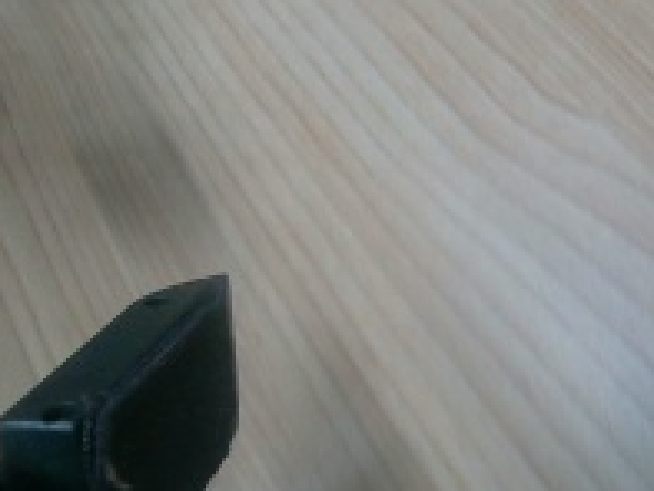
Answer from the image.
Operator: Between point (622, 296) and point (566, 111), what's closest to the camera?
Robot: point (622, 296)
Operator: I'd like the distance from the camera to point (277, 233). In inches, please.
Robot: Approximately 6.0 in.
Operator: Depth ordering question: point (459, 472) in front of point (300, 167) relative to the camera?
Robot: Yep.
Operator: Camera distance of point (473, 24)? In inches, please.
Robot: About 7.1 in.
